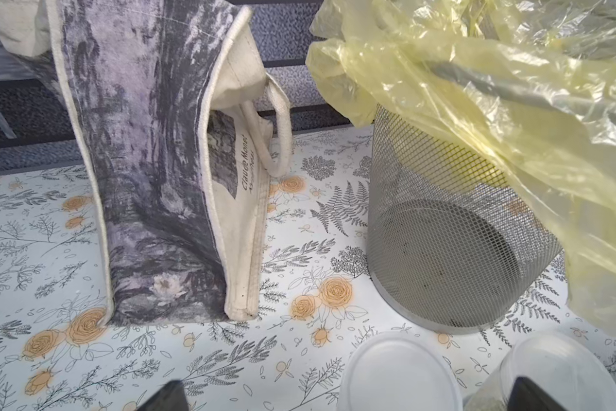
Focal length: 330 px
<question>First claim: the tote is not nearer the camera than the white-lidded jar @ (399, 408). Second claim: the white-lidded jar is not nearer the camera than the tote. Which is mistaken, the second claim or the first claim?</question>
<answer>The second claim</answer>
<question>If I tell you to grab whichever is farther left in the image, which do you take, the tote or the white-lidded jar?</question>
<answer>The tote</answer>
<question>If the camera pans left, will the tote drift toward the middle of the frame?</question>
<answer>Yes</answer>
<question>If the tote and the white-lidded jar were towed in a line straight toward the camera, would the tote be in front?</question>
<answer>No</answer>
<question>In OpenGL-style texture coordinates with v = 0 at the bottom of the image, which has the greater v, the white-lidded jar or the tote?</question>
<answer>The tote</answer>
